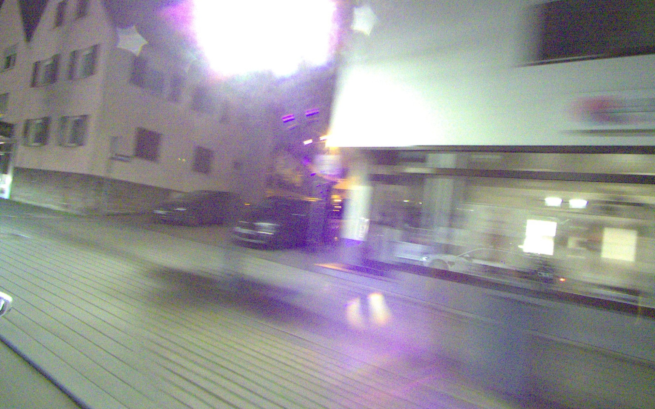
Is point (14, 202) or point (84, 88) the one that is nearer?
point (84, 88)

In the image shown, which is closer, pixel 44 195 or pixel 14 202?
pixel 44 195

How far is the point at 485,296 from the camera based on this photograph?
6.01 metres

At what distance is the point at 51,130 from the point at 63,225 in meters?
7.44

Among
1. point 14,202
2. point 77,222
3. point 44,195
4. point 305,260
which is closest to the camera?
point 305,260

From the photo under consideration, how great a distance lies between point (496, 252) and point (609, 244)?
1637mm

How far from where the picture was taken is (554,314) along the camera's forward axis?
5363mm

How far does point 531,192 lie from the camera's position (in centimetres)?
948

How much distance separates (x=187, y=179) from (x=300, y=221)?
30.0ft

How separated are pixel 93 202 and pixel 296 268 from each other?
10.3 meters

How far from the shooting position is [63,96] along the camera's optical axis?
15.2m

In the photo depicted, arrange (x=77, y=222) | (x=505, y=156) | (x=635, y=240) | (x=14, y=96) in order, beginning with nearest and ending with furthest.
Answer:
(x=635, y=240), (x=505, y=156), (x=77, y=222), (x=14, y=96)

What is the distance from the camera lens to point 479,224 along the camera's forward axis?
20.8 ft

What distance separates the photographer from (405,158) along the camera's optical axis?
8257 millimetres

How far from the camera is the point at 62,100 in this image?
15177 millimetres

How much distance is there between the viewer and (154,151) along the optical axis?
50.8ft

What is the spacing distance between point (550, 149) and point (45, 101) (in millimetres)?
20642

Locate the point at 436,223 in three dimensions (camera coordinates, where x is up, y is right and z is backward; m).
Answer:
(-0.17, 2.08, -6.51)

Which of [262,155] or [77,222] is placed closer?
[77,222]

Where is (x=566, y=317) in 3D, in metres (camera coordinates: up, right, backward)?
(-1.59, 3.80, -5.38)

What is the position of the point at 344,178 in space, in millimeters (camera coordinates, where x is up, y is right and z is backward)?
(3587, 1665, -35990)

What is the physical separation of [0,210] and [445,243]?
15862 millimetres

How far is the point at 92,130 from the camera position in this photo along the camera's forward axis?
1359cm
